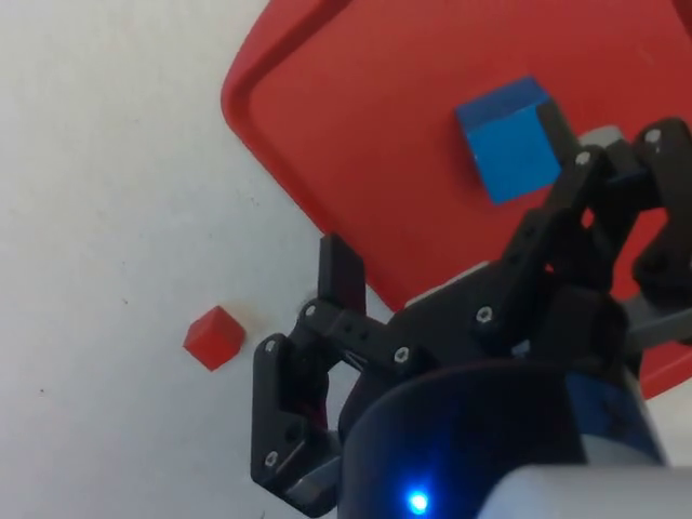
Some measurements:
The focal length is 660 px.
<question>please estimate depth for the small red block at (214, 336)</question>
<answer>approximately 18.3 inches</answer>
<question>From the camera's point of view, is the red tray at (357, 142) or pixel (35, 311) farther away?</question>
<answer>pixel (35, 311)</answer>
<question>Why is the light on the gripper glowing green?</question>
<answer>The light on the gripper is glowing blue, not green.</answer>
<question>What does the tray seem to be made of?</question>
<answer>Plastic</answer>
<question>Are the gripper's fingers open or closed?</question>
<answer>Open</answer>
